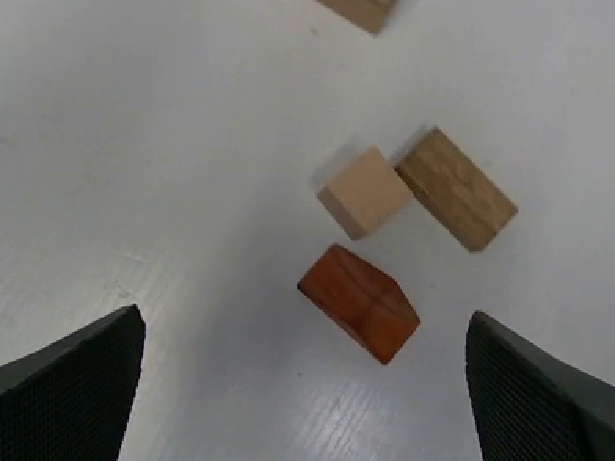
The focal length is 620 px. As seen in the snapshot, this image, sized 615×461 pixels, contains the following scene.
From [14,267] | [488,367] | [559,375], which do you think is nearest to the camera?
[559,375]

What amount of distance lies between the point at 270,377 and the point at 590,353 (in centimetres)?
16.8

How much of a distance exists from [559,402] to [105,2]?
287mm

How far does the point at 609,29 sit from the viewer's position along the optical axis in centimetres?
34.0

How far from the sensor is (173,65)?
30.4cm

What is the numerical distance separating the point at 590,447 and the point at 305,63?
26.3cm

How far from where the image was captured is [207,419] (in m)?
0.285

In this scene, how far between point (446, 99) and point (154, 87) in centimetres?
14.8

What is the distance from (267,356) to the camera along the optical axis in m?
0.293

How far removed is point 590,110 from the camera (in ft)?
1.092

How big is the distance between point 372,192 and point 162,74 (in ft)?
0.387

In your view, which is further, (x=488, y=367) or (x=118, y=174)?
(x=118, y=174)

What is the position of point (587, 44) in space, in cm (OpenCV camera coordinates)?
(15.5, -10.3, 33.7)

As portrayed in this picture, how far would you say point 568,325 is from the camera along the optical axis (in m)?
0.316

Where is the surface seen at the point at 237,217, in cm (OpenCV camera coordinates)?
(-3.4, -0.6, 29.9)

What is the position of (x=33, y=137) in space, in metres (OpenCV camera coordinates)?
(-0.127, -0.043, 0.290)

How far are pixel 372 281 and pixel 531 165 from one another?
0.115 m

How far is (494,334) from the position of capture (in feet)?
0.411

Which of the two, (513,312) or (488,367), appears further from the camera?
(513,312)

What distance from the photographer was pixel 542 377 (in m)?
0.099

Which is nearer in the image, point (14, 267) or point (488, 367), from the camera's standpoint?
point (488, 367)

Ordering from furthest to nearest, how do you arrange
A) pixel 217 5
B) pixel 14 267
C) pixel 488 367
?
pixel 217 5 > pixel 14 267 > pixel 488 367

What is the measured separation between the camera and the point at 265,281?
29.7cm
